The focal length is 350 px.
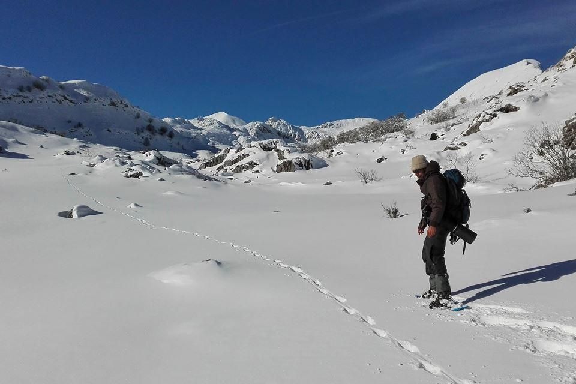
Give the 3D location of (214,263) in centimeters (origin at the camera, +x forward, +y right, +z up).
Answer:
(443, -92, -89)

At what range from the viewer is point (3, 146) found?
2550cm

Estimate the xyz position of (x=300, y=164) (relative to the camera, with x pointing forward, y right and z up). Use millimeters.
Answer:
(26516, 967, 2091)

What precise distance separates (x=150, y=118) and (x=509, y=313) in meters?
53.8

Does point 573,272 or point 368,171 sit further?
point 368,171

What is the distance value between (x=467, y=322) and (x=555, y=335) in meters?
0.57

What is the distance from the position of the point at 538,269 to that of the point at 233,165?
28.7 meters

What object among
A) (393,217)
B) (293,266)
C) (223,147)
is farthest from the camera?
(223,147)

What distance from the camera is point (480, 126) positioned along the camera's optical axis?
77.4 feet

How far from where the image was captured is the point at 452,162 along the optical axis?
19438 mm

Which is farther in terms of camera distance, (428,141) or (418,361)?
(428,141)

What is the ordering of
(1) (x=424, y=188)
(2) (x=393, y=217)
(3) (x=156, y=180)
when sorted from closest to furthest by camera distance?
(1) (x=424, y=188) < (2) (x=393, y=217) < (3) (x=156, y=180)

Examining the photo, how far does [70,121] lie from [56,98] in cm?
509

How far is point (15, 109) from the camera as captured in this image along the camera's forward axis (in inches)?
1601

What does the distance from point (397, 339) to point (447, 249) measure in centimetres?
347

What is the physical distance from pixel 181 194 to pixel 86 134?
3365 cm

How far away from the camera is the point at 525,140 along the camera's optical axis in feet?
59.4

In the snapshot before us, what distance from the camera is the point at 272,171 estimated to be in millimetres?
27922

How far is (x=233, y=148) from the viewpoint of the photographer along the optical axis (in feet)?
121

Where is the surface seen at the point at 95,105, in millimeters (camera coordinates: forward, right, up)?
(47750, -25954, 11702)

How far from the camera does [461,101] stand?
48.8 metres

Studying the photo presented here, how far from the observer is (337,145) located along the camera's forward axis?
1388 inches
